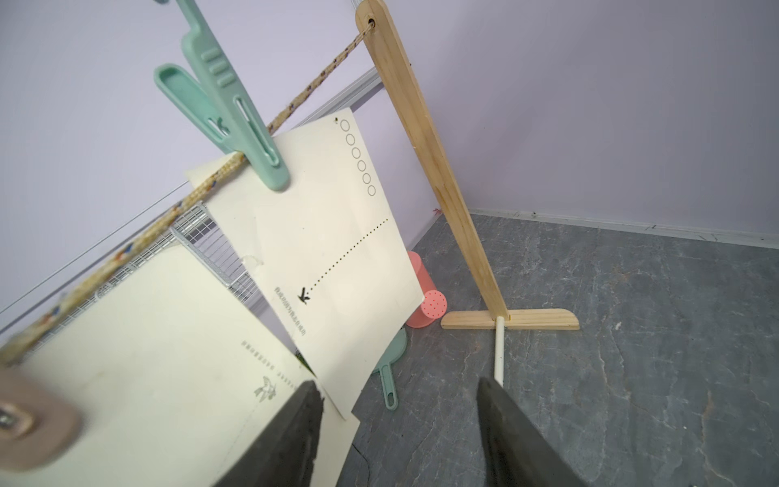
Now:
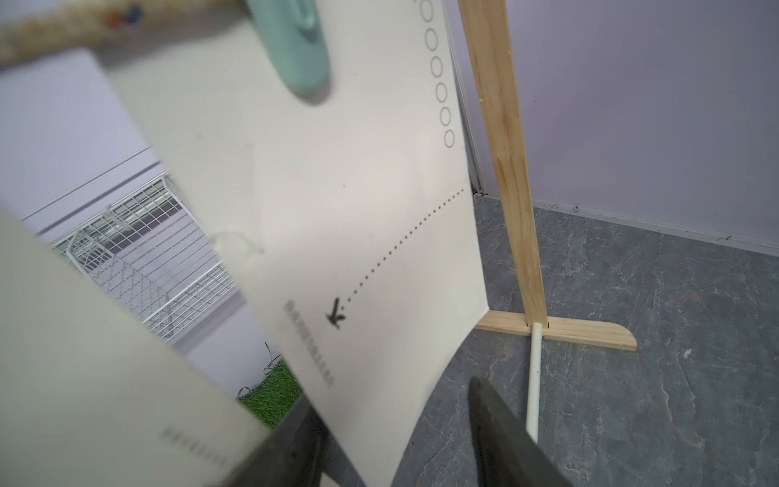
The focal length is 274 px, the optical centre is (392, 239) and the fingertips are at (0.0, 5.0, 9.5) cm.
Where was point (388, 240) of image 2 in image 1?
[335, 255]
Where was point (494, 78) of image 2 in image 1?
[420, 133]
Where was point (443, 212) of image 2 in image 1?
[373, 235]
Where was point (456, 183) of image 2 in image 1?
[381, 215]
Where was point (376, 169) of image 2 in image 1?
[327, 213]
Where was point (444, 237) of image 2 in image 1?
[376, 250]
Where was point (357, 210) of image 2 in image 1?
[317, 238]
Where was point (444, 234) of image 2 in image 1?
[377, 248]
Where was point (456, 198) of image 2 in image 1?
[382, 225]
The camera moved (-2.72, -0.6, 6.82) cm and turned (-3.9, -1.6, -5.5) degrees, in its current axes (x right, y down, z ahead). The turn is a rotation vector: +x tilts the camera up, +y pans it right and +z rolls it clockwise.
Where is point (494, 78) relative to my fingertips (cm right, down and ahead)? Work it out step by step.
Match in image 1: (420, 133)
Lens distortion: small
Without the rotation = (420, 133) rotated by (3.9, 1.6, 5.5) degrees = (440, 114)
Disparity in x = 440 - 494 = -54 px
Pixels from centre = 440 - 392 = 48 px
Depth = (focal length * move right - pixels from centre * move ahead) / disparity = (274 * (-2.72) - 48 * 6.82) / (-54) = (-745.28 - 327.36) / (-54) = -1072.64 / (-54) = 19.9 cm
Right of the camera ≈ 7.3 cm
Down from the camera ≈ -11.0 cm
Offset = (right, down, depth) - fingertips = (7.3, -11.0, 19.9) - (0.0, 5.0, 9.5) = (7.3, -16.0, 10.4) cm
If I closed now, would that point be between the fingertips? no
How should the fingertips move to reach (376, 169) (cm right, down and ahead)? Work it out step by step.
Match in image 1: (327, 213)
Lens distortion: small
Without the rotation = (327, 213) rotated by (3.9, 1.6, 5.5) degrees = (338, 188)
Disparity in x = 338 - 376 = -38 px
Pixels from centre = 338 - 392 = -54 px
Depth = (focal length * move right - pixels from centre * move ahead) / disparity = (274 * (-2.72) - (-54) * 6.82) / (-38) = (-745.28 - (-368.28)) / (-38) = -377 / (-38) = 9.9 cm
Right of the camera = (x - centre x) * depth / focal length = (376 - 392) * 9.9 / 274 = -0.6 cm
Down from the camera = (y - centre y) * depth / focal length = (169 - 239) * 9.9 / 274 = -2.5 cm
Offset = (right, down, depth) - fingertips = (-0.6, -2.5, 9.9) - (0.0, 5.0, 9.5) = (-0.6, -7.5, 0.4) cm
If I closed now, would that point be between the fingertips? no
